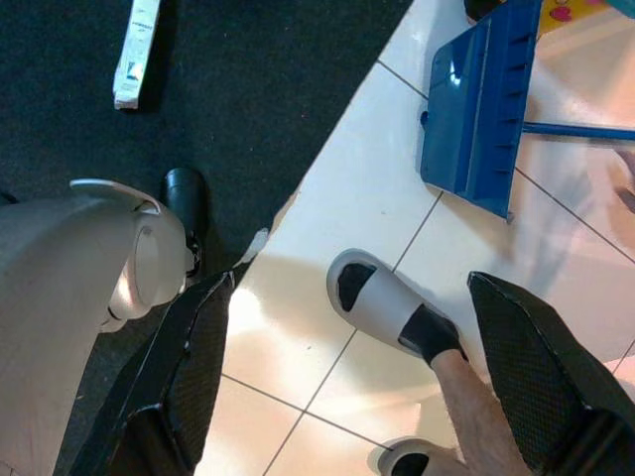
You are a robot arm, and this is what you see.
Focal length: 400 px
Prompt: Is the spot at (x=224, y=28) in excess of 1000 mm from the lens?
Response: Nope.

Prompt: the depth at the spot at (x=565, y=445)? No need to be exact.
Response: About 72 mm.

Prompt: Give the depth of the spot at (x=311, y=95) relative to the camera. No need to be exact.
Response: About 645 mm.

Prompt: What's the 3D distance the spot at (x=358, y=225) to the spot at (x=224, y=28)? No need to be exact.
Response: About 377 mm.

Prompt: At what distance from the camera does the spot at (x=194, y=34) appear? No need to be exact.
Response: About 602 mm.

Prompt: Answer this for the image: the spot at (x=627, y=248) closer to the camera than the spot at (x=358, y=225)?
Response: Nope.

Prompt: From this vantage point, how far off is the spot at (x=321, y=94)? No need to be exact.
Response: About 647 mm.

